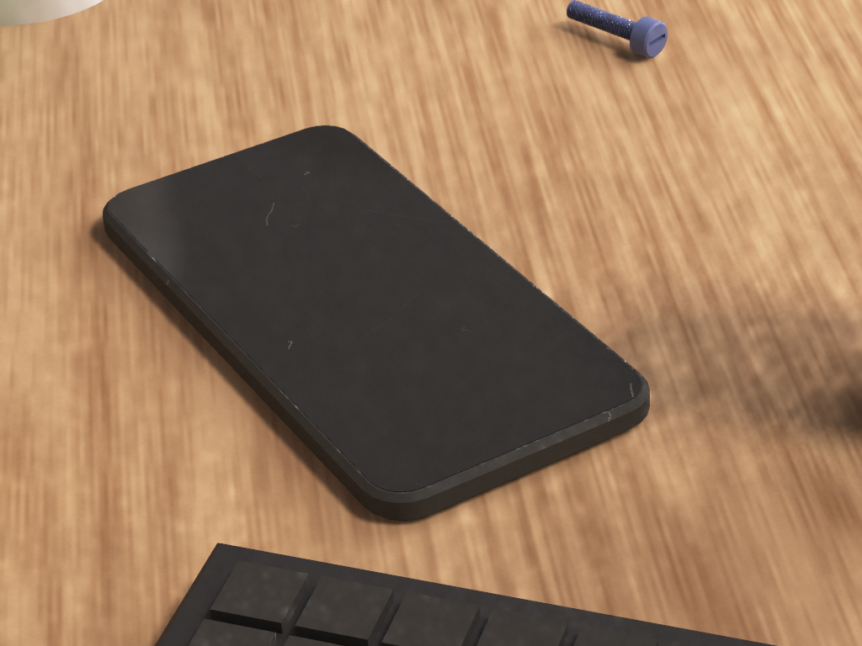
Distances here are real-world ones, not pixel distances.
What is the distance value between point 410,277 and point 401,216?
30 millimetres

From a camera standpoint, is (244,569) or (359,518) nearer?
(244,569)

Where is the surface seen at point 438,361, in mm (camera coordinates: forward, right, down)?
(582, 2, 9)

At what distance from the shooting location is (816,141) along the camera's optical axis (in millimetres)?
673

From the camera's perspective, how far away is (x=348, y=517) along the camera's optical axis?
1.798ft

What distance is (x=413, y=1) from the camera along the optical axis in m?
0.755

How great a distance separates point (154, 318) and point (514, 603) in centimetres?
15.9

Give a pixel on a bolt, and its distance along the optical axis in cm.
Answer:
(638, 33), 71.2 cm

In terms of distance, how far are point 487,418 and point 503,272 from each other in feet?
0.201

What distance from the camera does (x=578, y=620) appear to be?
1.625ft

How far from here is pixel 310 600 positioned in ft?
1.640

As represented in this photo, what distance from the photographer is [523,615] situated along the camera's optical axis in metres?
0.493

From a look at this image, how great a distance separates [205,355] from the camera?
603 mm

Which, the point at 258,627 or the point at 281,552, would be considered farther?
the point at 281,552

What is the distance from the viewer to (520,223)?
0.646 m

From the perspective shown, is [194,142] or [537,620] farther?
[194,142]

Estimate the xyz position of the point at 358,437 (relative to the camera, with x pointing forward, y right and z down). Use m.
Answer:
(0.559, -0.017, 0.027)

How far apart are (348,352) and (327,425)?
0.029 m
